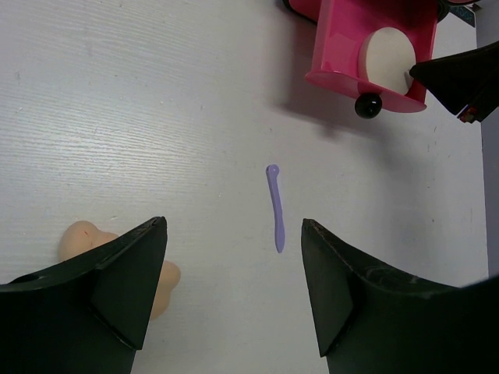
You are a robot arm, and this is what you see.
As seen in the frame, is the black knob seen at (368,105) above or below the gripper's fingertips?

The black knob seen at (368,105) appears above the gripper's fingertips in the frame.

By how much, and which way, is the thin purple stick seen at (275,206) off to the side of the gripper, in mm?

43 millimeters to the right, more or less.

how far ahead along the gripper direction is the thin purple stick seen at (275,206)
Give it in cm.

Approximately 13.7 centimeters.

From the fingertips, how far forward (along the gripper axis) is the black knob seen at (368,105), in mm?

Roughly 217 millimeters ahead of the tips.

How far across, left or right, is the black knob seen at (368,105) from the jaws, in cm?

Roughly 14.7 centimeters to the right for the black knob seen at (368,105).

